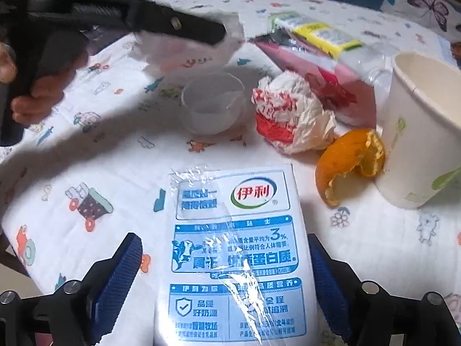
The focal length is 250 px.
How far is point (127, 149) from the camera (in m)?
0.206
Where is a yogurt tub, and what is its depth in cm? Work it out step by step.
Pixel: (213, 107)
Endpoints: (179, 114), (246, 94)
Apparent size = √((246 − 179)² + (114 − 94)²) = 70 px
Actual size ≈ 5.6 cm
Depth = focal length × actual size / apparent size = 250 × 5.6 / 70 = 20.0 cm
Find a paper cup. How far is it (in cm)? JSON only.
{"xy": [432, 129], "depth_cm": 8.1}
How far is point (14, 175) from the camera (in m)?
0.218
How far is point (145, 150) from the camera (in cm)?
20.1
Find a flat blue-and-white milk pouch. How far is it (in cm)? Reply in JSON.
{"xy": [239, 274], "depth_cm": 8.8}
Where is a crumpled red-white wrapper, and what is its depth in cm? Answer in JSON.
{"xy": [289, 117], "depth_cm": 14.6}
